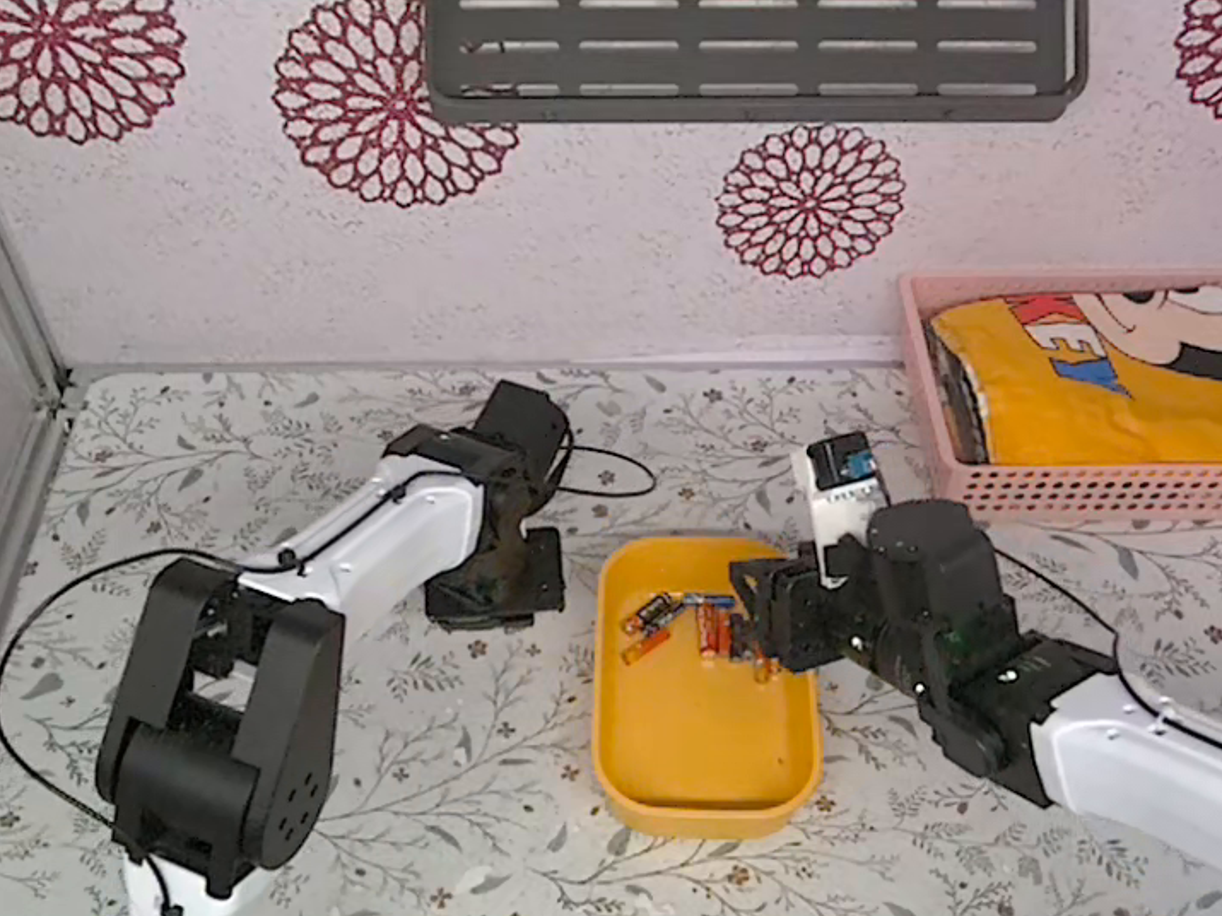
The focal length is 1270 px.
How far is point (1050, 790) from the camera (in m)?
0.64
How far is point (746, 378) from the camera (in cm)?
124.8
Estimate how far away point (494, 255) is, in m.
1.19
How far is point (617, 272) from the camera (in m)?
1.21
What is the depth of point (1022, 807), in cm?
95.7
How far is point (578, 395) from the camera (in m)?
1.23
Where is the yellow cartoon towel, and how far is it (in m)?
(1188, 375), 1.142 m
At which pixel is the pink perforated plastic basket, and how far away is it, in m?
(1043, 395), 1.091 m
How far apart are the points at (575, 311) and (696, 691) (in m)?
0.41
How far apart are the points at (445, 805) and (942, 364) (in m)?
0.62
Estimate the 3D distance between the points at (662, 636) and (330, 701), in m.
0.48
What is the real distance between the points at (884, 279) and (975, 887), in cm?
57.8
